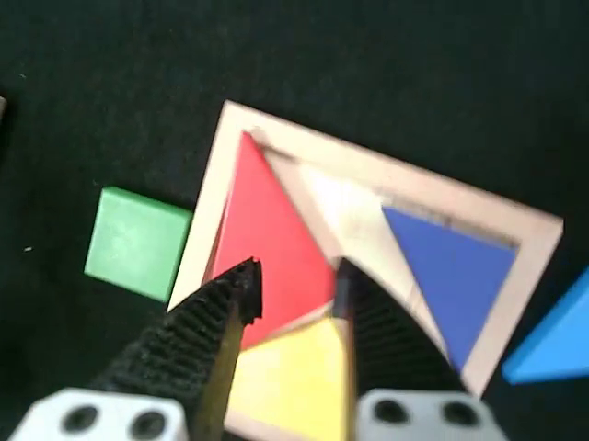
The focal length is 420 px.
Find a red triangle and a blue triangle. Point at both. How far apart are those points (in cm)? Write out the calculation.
Red triangle: at (264, 229), depth ≈ 15.9 cm
Blue triangle: at (458, 268), depth ≈ 15.3 cm
Gap in the image plane ≈ 7.3 cm
Depth gap = 15.9 - 15.3 = 0.6 cm
Total distance = √(gap in the image plane² + depth gap²) = √(7.3² + 0.6²) = 7.3 cm
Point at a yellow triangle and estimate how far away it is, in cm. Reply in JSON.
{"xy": [291, 377], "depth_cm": 17.1}
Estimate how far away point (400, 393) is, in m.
0.080
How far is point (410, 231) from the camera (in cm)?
15.3
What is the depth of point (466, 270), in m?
0.152
